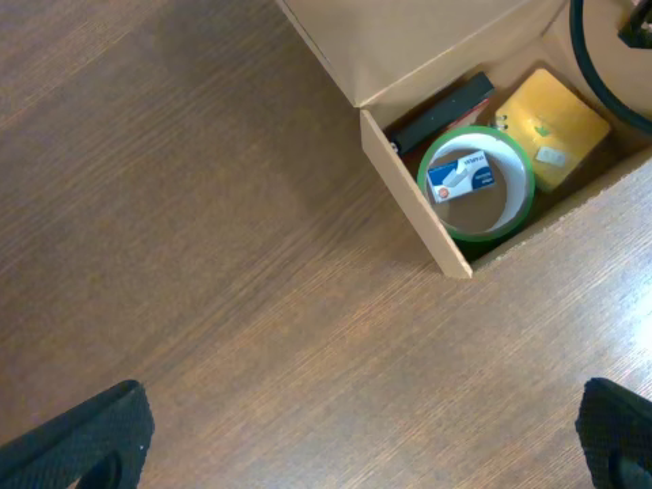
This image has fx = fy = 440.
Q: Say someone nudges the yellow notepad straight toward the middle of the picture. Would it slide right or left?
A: Left.
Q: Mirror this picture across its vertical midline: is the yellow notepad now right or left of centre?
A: Left.
